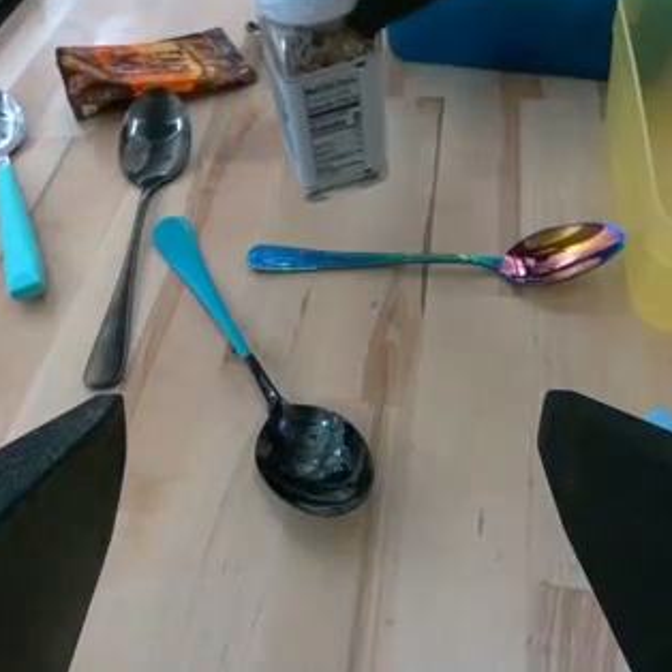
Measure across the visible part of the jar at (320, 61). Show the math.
True size ≈ 4.6 cm
Endpoints: (266, 70), (382, 53)
Size in the image = √((382 - 266)² + (70 - 53)²) = 117 px
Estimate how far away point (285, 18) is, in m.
0.252
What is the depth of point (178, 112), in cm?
40.8
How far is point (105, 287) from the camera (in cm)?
35.8
